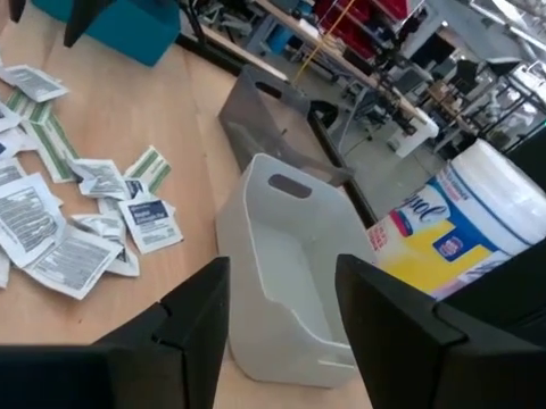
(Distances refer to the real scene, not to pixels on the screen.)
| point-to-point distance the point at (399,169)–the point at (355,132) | 32.6 inches |
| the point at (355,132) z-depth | 147.7 inches |
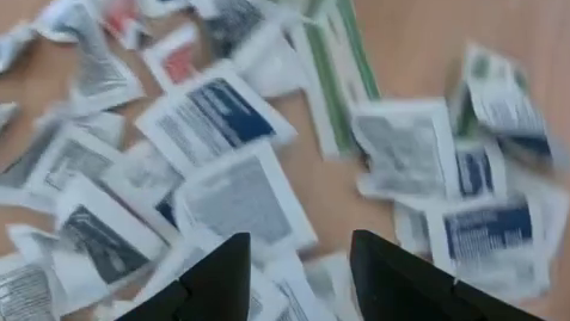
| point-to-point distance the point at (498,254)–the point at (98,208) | 6.6 inches |
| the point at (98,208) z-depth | 6.0 inches |
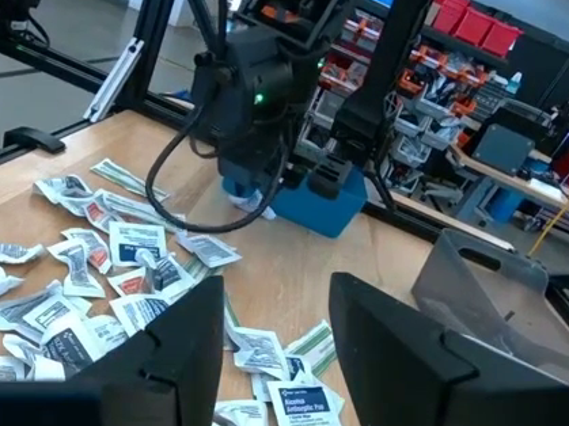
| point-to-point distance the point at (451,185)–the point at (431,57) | 77.6 inches |
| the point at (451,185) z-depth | 150.6 inches |
